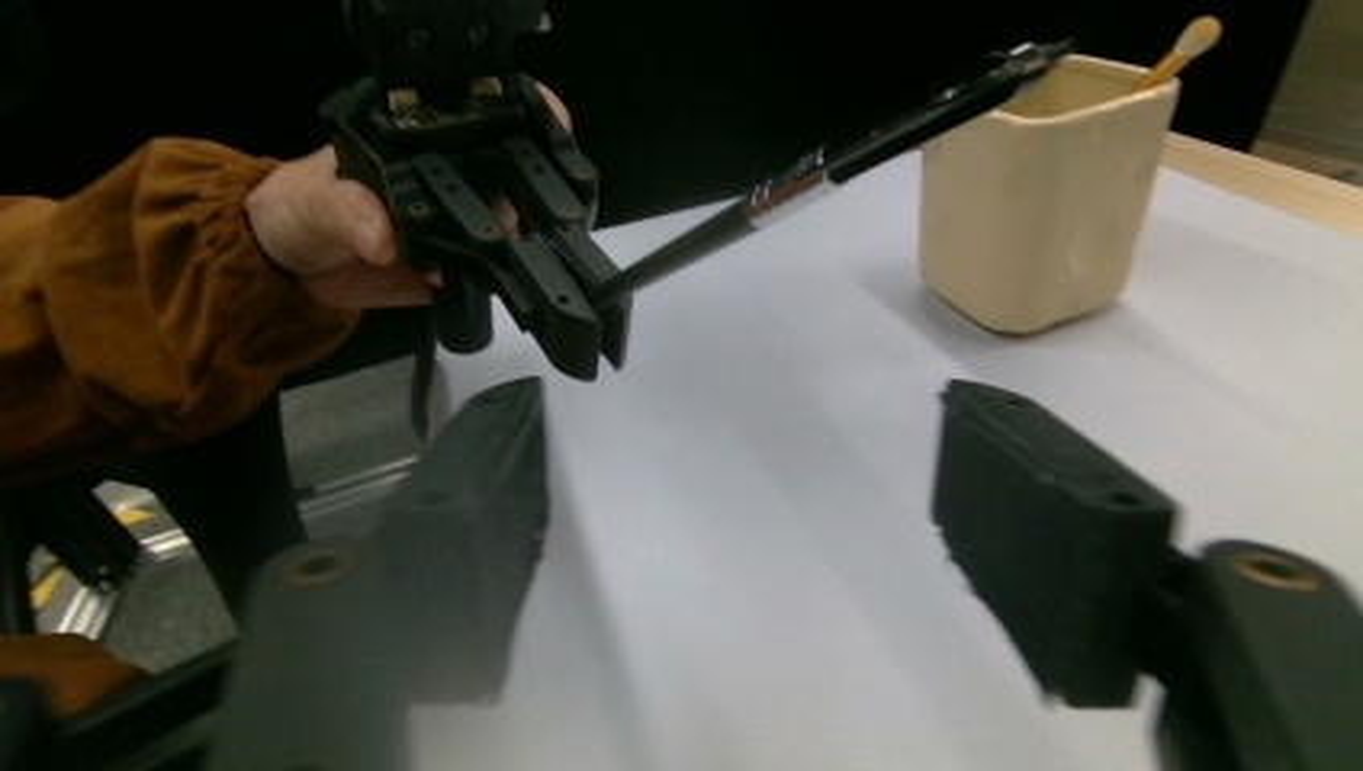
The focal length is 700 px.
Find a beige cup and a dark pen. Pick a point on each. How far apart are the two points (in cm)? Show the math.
Beige cup: pixel (1039, 175), depth ≈ 28.9 cm
Dark pen: pixel (721, 232), depth ≈ 12.6 cm
Gap across the image ≈ 15.4 cm
Depth gap = 28.9 − 12.6 = 16.3 cm
Total distance = √(gap across the image² + depth gap²) = √(15.4² + 16.3²) = 22.4 cm
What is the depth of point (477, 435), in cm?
9.0
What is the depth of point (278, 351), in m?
0.295
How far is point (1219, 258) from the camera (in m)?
0.370
